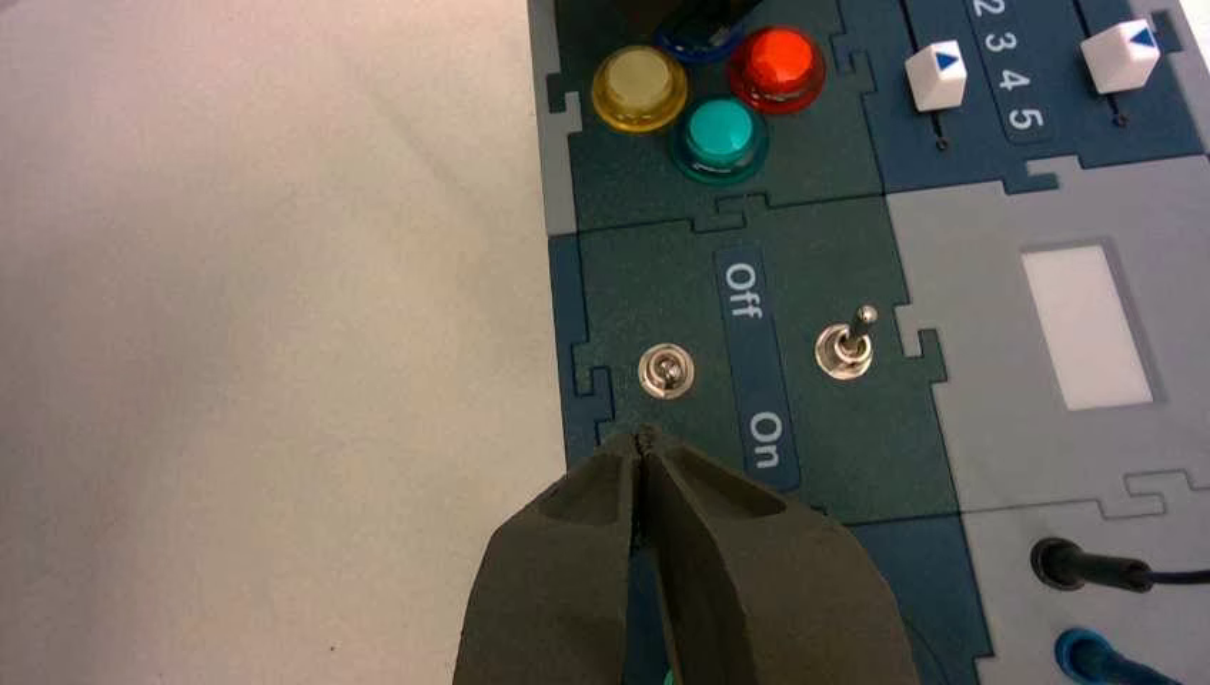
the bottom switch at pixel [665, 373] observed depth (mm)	186
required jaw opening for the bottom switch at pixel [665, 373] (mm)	17
